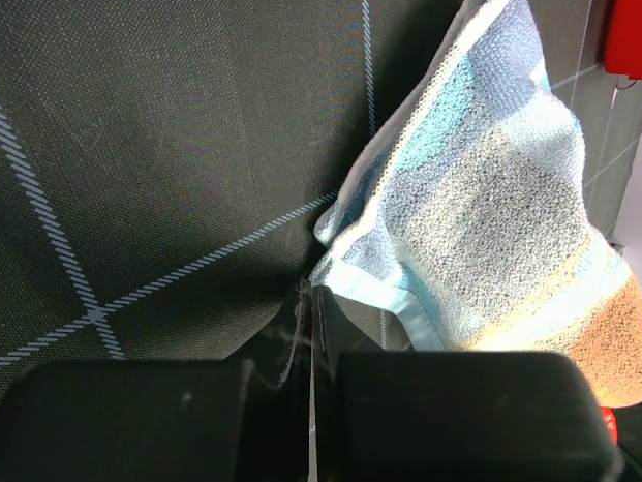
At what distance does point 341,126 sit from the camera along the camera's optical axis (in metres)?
0.142

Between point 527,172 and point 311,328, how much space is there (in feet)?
0.346

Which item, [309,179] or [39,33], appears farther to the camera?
[309,179]

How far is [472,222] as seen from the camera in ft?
0.515

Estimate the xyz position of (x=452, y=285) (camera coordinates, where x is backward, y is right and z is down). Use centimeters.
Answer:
(-16.5, 5.3, 1.8)

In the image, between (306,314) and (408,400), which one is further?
(306,314)

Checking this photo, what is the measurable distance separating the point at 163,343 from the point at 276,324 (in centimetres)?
4.1

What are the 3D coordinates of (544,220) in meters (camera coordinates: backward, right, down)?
(-0.157, 0.087, -0.008)

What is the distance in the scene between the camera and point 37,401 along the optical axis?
0.104 ft

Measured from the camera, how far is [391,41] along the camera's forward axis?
0.479 ft

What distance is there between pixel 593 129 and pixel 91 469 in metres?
0.409

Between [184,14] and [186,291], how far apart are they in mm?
73

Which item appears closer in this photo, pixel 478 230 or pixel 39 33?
pixel 39 33

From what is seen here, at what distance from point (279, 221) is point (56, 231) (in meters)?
0.065

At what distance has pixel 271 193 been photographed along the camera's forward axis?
0.428ft

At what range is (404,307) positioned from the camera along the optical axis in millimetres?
185

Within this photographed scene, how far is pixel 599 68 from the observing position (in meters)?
0.300

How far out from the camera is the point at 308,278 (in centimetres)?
15.2

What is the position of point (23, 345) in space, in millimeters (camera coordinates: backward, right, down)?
(-94, -70, 25)

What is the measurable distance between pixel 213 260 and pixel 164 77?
0.052 metres

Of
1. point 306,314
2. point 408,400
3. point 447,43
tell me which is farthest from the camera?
point 447,43

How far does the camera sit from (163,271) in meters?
0.113

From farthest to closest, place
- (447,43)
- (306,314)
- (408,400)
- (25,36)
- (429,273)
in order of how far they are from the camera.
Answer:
(429,273)
(447,43)
(306,314)
(25,36)
(408,400)
